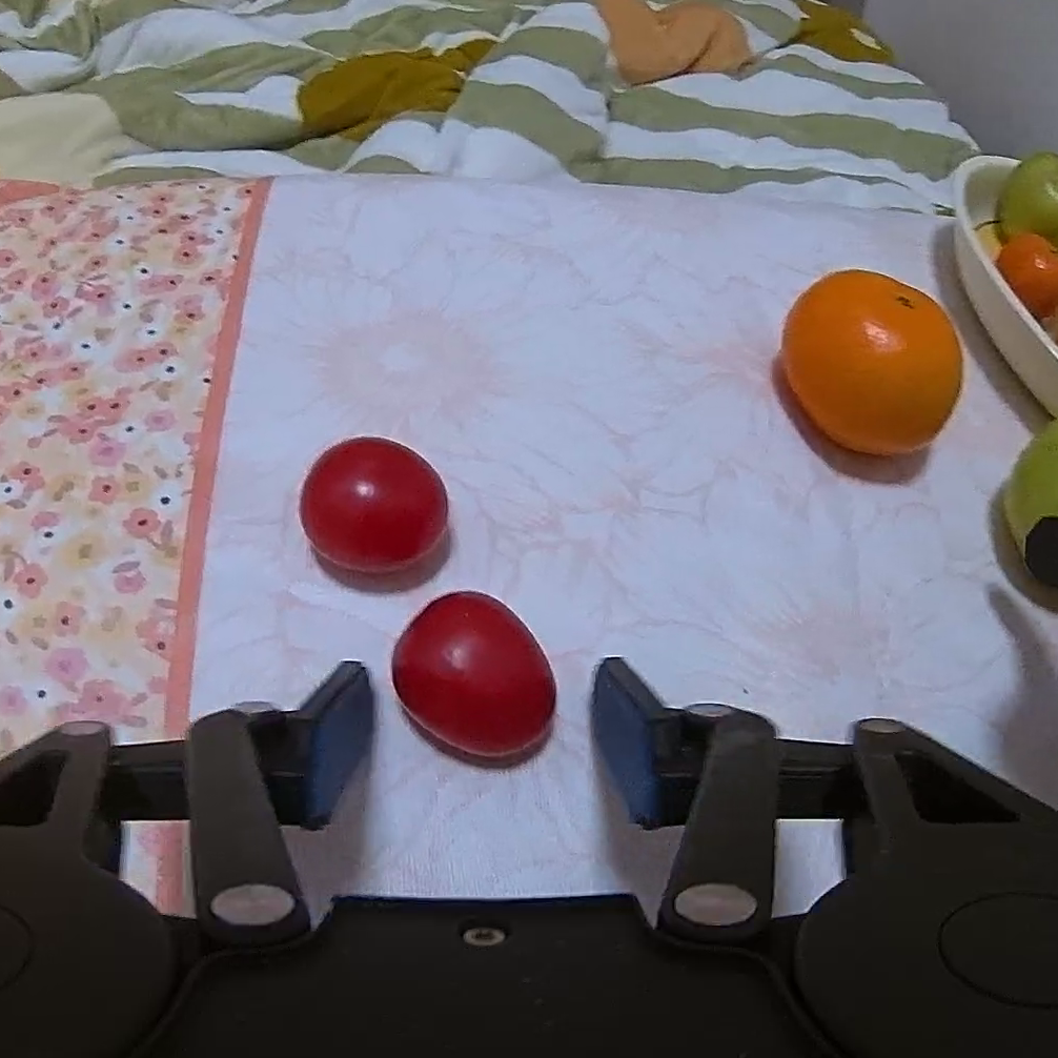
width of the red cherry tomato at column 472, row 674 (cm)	3.8
